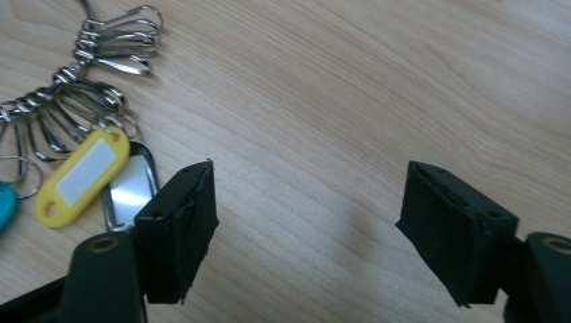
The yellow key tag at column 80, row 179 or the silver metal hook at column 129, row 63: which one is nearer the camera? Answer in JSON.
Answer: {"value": "yellow key tag"}
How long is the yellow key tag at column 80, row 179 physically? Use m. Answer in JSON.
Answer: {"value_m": 0.047}
